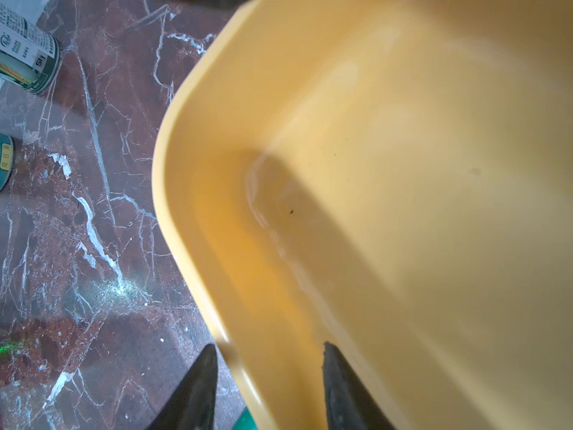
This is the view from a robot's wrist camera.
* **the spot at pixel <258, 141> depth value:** 0.157 m
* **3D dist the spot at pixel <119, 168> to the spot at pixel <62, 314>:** 0.147 m
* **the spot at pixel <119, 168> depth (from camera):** 0.221 m
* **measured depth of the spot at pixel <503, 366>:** 0.117 m
